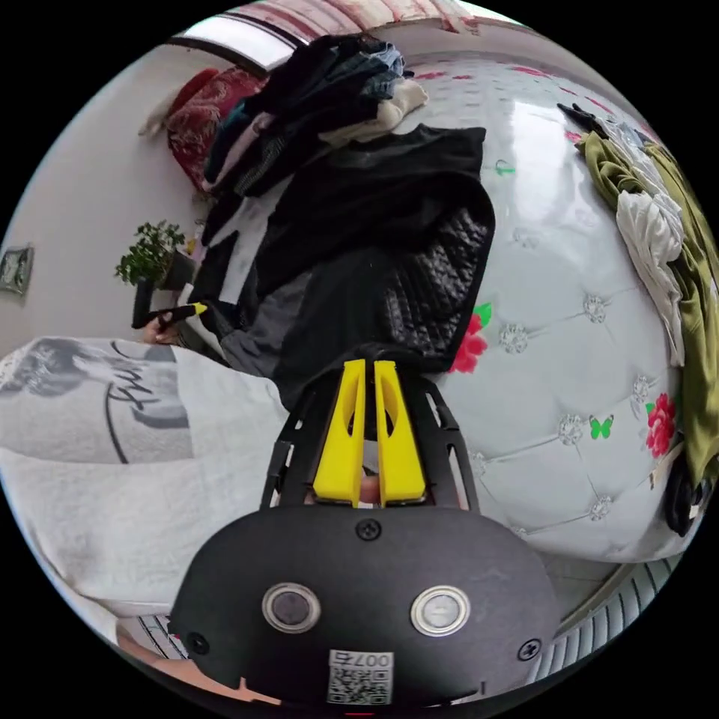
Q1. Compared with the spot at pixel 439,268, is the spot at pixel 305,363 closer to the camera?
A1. No

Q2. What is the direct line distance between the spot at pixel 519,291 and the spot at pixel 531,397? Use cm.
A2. 14.7

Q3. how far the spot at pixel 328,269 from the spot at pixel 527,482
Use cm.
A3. 49.9

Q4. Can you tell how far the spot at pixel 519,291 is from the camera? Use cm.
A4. 23.6

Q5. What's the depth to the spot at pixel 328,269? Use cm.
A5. 40.1

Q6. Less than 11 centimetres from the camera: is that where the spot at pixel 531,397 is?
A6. No

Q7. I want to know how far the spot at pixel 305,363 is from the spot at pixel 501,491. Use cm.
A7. 39.3

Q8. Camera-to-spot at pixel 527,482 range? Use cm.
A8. 20.2

